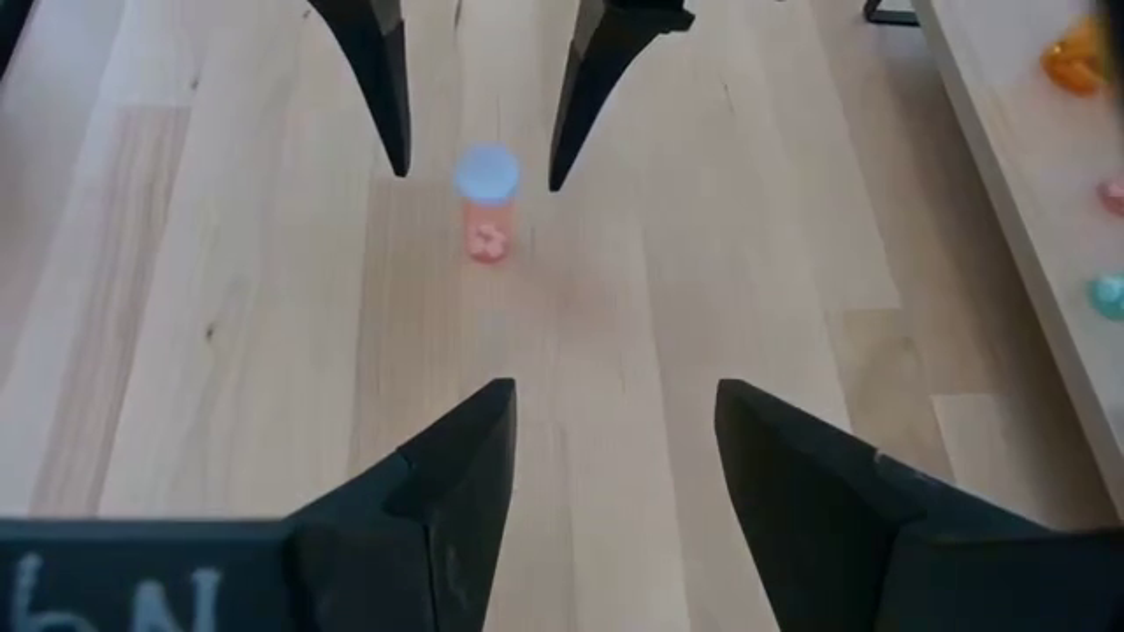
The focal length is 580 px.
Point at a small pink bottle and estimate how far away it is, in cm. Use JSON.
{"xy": [489, 165], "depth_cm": 23.5}
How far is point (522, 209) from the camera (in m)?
0.301
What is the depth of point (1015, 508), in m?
0.271
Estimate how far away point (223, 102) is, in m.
0.303
